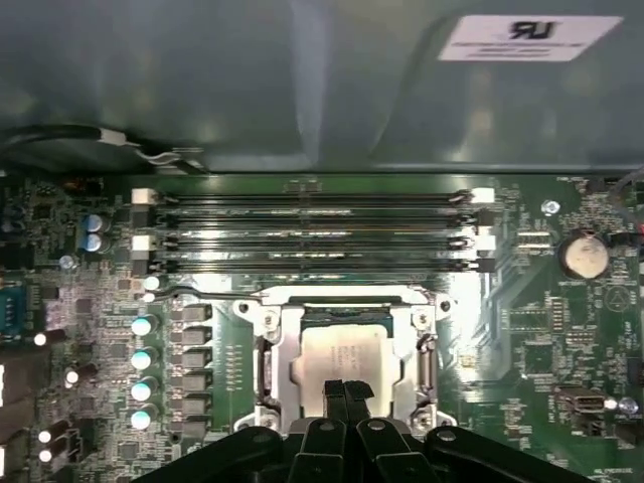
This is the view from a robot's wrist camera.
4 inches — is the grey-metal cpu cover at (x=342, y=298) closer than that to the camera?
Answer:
No.
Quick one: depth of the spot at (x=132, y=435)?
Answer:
The camera is separated from the spot at (x=132, y=435) by 7.2 inches.
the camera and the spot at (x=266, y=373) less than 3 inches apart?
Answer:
No.
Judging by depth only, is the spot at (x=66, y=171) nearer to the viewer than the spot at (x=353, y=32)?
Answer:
No.
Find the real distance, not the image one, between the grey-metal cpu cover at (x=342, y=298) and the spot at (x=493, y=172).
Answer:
distance from the grey-metal cpu cover at (x=342, y=298) to the spot at (x=493, y=172) is roughly 3.7 inches
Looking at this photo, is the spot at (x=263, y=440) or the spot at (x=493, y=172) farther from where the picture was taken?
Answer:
Comparing the spot at (x=493, y=172) and the spot at (x=263, y=440), the more distant object is the spot at (x=493, y=172).
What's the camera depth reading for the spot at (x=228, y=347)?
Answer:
The spot at (x=228, y=347) sits 7.3 inches from the camera.
